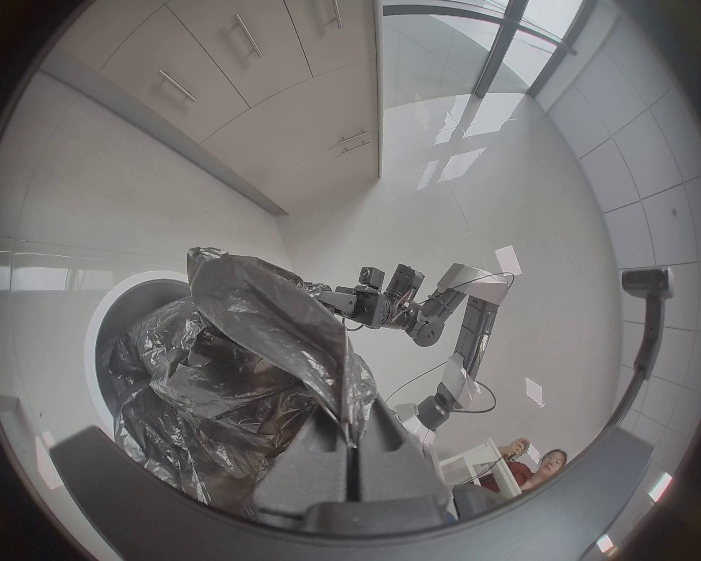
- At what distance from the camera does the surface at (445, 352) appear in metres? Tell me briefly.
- Roughly 1.105 metres from the viewpoint.
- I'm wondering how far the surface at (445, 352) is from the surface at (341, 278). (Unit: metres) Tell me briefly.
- That's roughly 0.832 metres.
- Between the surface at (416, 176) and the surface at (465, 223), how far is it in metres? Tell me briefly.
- Just about 0.450 metres.
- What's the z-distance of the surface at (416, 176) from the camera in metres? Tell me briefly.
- I'd say 1.132 metres.
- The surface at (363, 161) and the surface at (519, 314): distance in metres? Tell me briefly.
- Approximately 1.429 metres.
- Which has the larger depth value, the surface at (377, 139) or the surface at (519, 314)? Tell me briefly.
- The more distant is the surface at (519, 314).
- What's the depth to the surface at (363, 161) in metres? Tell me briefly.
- The camera is 0.959 metres from the surface at (363, 161).
